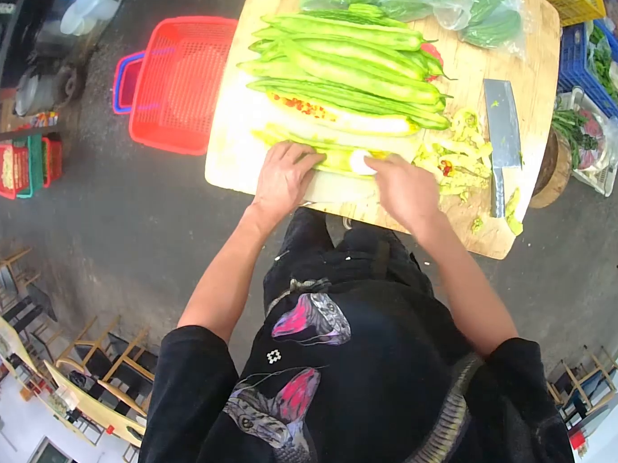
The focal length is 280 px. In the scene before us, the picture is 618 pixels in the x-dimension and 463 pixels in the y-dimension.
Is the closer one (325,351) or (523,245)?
(325,351)

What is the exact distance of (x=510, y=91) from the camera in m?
0.446

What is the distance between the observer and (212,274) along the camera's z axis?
373 millimetres

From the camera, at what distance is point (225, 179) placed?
1.949 feet

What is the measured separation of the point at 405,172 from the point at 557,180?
3.251 feet

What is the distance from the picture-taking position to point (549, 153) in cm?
80.5

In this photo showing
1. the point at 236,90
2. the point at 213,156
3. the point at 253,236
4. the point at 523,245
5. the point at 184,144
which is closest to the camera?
the point at 253,236

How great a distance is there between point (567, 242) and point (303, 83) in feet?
6.954

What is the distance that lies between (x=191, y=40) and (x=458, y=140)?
0.879m

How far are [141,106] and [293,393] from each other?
3.122 feet

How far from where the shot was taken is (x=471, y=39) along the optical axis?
396 mm

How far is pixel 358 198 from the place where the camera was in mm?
578

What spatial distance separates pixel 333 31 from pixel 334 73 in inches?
3.28

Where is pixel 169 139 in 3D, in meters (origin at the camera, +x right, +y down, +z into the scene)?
(-0.452, -0.298, 0.774)

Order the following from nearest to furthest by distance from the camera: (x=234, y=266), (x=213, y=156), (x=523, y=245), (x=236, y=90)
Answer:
(x=234, y=266), (x=236, y=90), (x=213, y=156), (x=523, y=245)

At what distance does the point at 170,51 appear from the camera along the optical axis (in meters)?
0.711

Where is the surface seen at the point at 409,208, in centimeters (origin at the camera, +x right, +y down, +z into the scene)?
(14.0, -3.3, 36.9)

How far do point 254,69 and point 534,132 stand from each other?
64.6 cm

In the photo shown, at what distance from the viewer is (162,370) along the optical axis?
0.259 metres

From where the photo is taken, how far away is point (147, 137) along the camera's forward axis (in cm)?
74.3

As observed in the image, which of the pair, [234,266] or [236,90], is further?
[236,90]

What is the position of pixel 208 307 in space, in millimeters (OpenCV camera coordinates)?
(-131, 98, 332)

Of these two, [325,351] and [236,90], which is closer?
[325,351]
